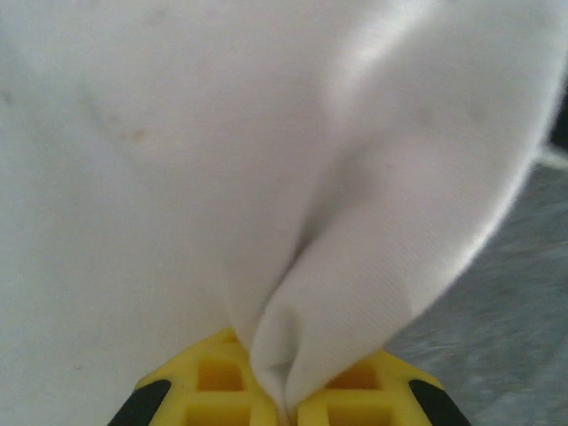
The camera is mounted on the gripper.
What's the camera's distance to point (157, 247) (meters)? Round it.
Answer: 0.11
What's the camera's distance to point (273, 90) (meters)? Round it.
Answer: 0.11
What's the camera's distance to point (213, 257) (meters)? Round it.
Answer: 0.11
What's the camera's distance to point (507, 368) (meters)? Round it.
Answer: 0.15
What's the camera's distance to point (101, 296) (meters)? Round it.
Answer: 0.11
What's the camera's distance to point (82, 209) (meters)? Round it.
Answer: 0.10
